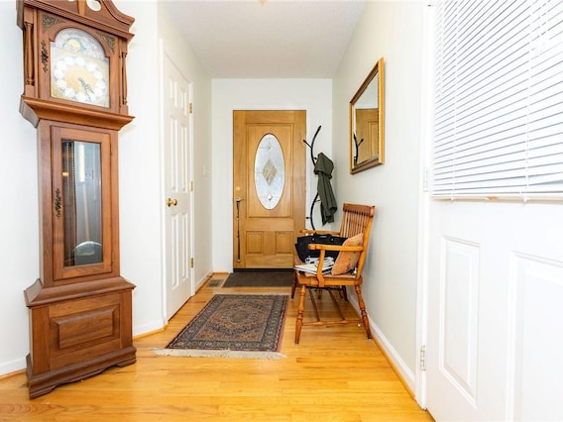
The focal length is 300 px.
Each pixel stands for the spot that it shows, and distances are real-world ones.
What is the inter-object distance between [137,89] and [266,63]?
185 centimetres

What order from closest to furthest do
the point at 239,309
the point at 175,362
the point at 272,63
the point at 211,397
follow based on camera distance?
1. the point at 211,397
2. the point at 175,362
3. the point at 239,309
4. the point at 272,63

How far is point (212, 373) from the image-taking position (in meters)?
1.63

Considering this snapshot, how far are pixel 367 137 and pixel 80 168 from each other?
1.89 metres

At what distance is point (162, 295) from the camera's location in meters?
2.19

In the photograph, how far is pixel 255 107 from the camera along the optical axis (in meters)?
3.94

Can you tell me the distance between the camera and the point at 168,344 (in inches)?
77.3

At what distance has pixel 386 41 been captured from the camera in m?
1.89

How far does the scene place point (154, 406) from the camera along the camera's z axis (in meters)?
1.37

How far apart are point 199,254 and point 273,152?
1634 millimetres

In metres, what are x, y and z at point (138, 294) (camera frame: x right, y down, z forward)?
(-1.00, 0.58, 2.07)

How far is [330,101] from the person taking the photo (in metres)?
3.93

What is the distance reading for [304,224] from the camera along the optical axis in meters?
3.95

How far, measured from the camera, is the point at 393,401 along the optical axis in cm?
143

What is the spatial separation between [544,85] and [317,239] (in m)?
1.86

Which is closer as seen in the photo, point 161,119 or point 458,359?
point 458,359

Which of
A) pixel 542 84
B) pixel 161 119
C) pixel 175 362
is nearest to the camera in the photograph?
pixel 542 84

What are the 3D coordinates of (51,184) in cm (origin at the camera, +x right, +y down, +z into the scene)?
(-114, -13, 146)

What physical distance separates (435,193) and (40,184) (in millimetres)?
1856

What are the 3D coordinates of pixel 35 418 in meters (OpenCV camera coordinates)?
(-1.07, 0.90, 1.28)

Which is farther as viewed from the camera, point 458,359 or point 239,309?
point 239,309

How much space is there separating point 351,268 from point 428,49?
1388 millimetres

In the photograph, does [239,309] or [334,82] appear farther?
[334,82]
